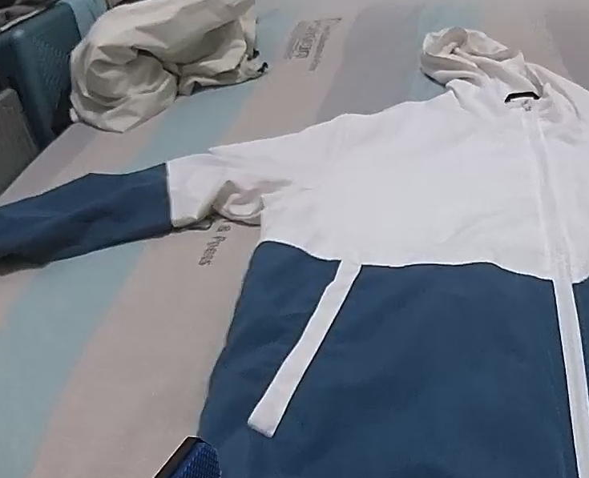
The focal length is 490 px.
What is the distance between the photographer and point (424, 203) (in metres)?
0.489

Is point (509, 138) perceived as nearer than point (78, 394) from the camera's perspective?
No

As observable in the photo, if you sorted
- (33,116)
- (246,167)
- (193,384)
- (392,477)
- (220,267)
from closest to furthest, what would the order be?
(392,477) → (193,384) → (220,267) → (246,167) → (33,116)

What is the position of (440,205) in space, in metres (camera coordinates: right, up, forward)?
(0.144, 0.035, 0.482)

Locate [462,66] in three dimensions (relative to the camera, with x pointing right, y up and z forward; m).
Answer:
(0.263, 0.294, 0.759)

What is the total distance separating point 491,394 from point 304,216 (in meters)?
0.256

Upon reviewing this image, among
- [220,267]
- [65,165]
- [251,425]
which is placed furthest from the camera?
[65,165]

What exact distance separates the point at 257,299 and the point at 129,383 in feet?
0.421

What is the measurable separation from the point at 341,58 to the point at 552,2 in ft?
1.997

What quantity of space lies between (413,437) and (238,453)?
11.1cm

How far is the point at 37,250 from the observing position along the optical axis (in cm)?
54.8

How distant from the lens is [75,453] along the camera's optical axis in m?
0.335

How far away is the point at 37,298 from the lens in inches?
19.75

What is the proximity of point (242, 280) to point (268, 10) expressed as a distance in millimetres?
1022

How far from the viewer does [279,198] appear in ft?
1.678

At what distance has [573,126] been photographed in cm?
58.6

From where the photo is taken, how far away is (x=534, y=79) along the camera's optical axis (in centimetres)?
68.6

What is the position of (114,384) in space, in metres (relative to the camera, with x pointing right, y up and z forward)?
(-0.155, -0.113, 0.383)

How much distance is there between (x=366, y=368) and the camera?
0.333 meters

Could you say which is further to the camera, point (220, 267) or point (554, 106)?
point (554, 106)

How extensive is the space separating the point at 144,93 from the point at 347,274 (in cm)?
63.6

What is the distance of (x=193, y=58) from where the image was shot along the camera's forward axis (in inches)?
37.15

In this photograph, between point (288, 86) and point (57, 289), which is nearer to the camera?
point (57, 289)
